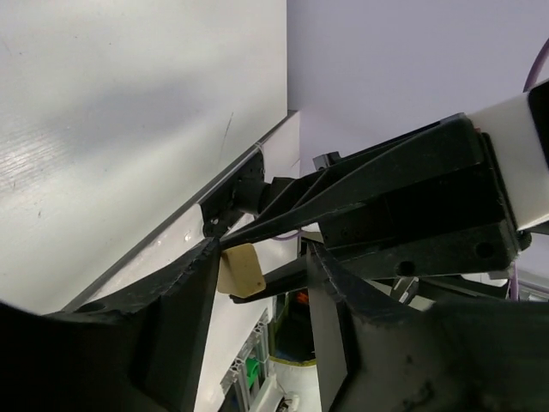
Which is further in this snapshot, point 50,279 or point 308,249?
point 50,279

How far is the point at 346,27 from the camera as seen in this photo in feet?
2.117

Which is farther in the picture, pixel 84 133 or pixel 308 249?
pixel 84 133

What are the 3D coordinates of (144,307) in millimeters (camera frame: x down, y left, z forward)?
(21, 28, 71)

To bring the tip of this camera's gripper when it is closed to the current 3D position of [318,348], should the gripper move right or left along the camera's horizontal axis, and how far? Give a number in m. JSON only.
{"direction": "right", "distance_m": 0.019}

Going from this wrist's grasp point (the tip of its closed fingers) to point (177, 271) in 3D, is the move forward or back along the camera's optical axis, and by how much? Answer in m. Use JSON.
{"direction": "back", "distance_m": 0.047}

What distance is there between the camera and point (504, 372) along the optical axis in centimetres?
3.0

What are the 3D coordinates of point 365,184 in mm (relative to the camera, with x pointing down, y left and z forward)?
(-12, -42, 155)

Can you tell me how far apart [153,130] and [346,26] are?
0.453m

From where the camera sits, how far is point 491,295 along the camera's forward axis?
18.22 inches

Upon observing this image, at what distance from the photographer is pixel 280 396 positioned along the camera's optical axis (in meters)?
1.171

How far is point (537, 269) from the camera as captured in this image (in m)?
0.724

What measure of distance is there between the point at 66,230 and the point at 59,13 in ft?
0.641

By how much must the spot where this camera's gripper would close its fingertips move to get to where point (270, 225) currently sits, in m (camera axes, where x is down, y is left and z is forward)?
(-0.009, -0.004, 0.005)

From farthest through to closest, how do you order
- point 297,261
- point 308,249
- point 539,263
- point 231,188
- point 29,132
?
point 539,263 → point 231,188 → point 29,132 → point 297,261 → point 308,249

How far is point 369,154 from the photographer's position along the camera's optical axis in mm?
173

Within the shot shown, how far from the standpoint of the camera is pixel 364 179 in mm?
155

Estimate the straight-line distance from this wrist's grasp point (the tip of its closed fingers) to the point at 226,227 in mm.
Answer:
462

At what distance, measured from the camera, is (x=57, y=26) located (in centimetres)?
28.0

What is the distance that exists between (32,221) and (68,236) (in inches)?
1.64

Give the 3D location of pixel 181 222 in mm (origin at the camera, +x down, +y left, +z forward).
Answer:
(20, 137, 496)

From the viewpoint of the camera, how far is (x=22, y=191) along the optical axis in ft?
0.944

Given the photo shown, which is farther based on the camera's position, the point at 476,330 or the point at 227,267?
the point at 227,267

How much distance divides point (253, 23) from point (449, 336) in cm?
60.0

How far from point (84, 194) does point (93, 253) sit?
7.2 cm

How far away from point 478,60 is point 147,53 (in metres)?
0.550

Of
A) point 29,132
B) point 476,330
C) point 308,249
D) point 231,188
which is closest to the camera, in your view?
point 476,330
